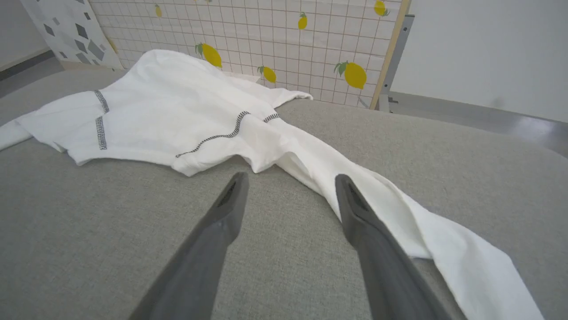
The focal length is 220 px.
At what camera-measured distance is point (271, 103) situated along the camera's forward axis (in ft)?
1.15

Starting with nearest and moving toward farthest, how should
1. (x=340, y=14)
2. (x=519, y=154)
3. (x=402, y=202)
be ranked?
(x=402, y=202), (x=519, y=154), (x=340, y=14)

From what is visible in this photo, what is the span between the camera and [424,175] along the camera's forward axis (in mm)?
249

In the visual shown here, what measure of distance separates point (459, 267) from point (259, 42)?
85.3 centimetres

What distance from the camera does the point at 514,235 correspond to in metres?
0.20

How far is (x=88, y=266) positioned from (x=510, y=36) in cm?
115.6

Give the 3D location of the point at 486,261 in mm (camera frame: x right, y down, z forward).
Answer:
(170, 85, 173)

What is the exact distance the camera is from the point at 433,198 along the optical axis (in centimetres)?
22.7

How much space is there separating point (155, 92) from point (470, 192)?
17.84 inches

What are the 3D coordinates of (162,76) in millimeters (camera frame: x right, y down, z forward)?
(-197, -135, 350)

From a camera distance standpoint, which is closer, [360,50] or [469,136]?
[469,136]

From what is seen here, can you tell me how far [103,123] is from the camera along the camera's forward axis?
300 mm

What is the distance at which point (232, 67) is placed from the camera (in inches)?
36.05

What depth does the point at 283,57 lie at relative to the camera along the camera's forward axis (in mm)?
814

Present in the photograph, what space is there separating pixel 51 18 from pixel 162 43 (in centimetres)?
67.8

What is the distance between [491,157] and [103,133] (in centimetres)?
52.3

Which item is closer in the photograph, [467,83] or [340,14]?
[340,14]

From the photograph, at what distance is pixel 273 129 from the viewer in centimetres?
25.3

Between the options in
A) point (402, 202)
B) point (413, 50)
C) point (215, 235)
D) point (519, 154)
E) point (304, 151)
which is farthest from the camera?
point (413, 50)

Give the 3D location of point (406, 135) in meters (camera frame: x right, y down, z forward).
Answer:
(0.173, -0.033, 0.304)

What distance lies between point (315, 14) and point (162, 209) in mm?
728

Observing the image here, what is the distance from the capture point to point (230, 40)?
838mm
